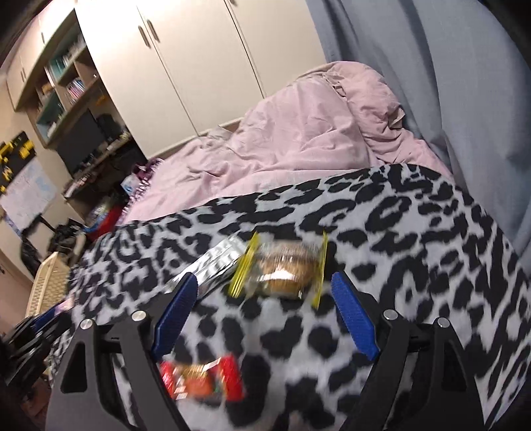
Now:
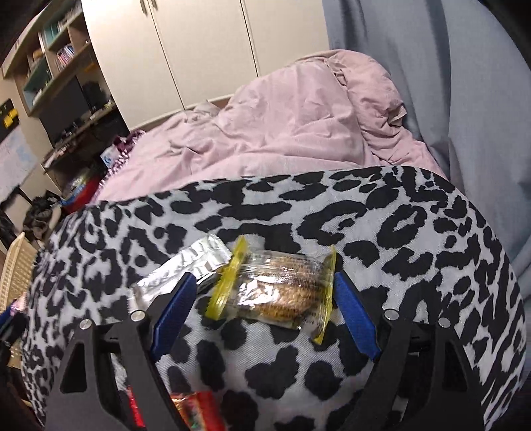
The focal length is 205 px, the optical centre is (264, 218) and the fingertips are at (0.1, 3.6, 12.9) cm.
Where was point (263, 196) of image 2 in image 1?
[271, 204]
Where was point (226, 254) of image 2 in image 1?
[244, 248]
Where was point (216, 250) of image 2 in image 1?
[235, 247]
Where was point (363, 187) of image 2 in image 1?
[353, 187]
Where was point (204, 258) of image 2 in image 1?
[226, 253]
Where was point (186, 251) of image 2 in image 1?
[212, 250]
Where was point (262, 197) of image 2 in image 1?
[271, 204]
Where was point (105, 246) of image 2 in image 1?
[141, 256]
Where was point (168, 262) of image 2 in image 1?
[197, 261]
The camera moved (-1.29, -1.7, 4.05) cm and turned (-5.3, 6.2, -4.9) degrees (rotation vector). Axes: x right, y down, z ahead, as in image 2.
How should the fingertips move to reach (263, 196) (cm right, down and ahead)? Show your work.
In image 1: (271, 204)
Lens distortion: small
Without the rotation = (271, 204) rotated by (5.3, -6.2, 4.9) degrees = (251, 184)
Shift in x = 251 - 263 = -12 px
Pixels from centre = 251 - 264 = -13 px
Depth = (focal length * move right - pixels from centre * move ahead) / shift = (205 * (-1.29) - (-13) * 4.05) / (-12) = (-264.45 - (-52.65)) / (-12) = -211.8 / (-12) = 17.7 cm
Right of the camera = (x - centre x) * depth / focal length = (263 - 264) * 17.7 / 205 = -0.1 cm
Down from the camera = (y - centre y) * depth / focal length = (196 - 218) * 17.7 / 205 = -1.9 cm
From the fingertips = (right, down, depth) - fingertips = (-0.1, -1.9, 17.7) - (0.1, 3.6, 12.9) = (-0.2, -5.5, 4.8) cm
Between the fingers? no
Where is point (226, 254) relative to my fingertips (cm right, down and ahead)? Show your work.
In image 1: (244, 248)
Lens distortion: small
Without the rotation = (244, 248) rotated by (5.3, -6.2, 4.9) degrees = (220, 226)
Shift in y = 226 - 254 = -28 px
Pixels from centre = 226 - 218 = 8 px
Depth = (focal length * move down - pixels from centre * move ahead) / shift = (205 * (-1.7) - 8 * 4.05) / (-28) = (-348.5 - 32.4) / (-28) = -380.9 / (-28) = 13.6 cm
Right of the camera = (x - centre x) * depth / focal length = (226 - 264) * 13.6 / 205 = -2.5 cm
Down from the camera = (y - centre y) * depth / focal length = (254 - 218) * 13.6 / 205 = 2.4 cm
From the fingertips = (right, down, depth) - fingertips = (-2.5, 2.4, 13.6) - (0.1, 3.6, 12.9) = (-2.6, -1.2, 0.7) cm
Between the fingers? maybe
